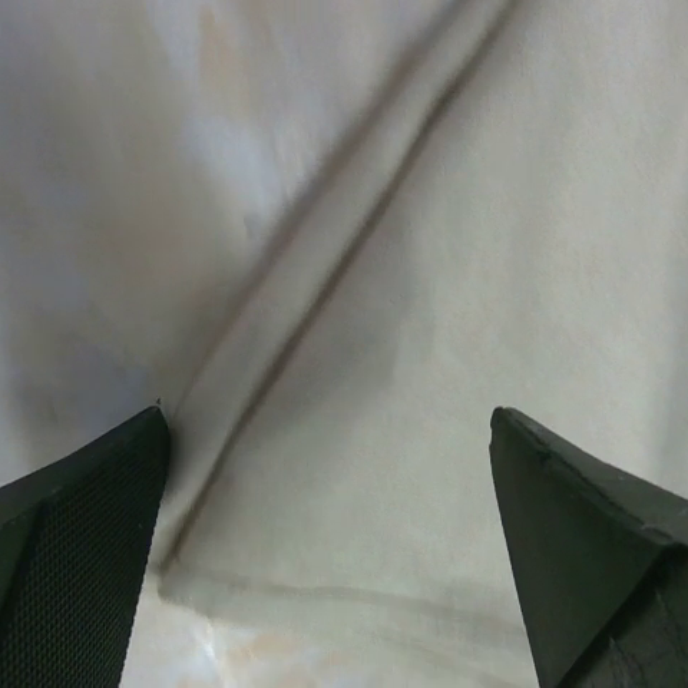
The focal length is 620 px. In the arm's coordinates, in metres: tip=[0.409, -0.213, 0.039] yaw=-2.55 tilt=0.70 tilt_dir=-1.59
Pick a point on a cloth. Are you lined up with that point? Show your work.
Cloth: at (624, 264)
Spot straight below the gripper: (295, 394)
Error right in the image ≈ 0.119 m
Error up in the image ≈ 0.026 m
Image right, in the arm's axes = (cos(yaw), sin(yaw)) = (cos(-2.55), sin(-2.55)) = (-0.830, -0.558)
Image up, in the arm's axes = (-sin(yaw), cos(yaw)) = (0.558, -0.830)
Move = error right · image right + error up · image up = 0.119 · (-0.830, -0.558) + 0.026 · (0.558, -0.830) = (-0.084, -0.088) m
Goal = tip + move = (0.409, -0.213) + (-0.084, -0.088) = (0.325, -0.301) m
Distance to move = √((-0.084)² + (-0.088)²) = 0.122 m
Lined up (within 0.02 m)? 0.122 ≥ 0.02, so no
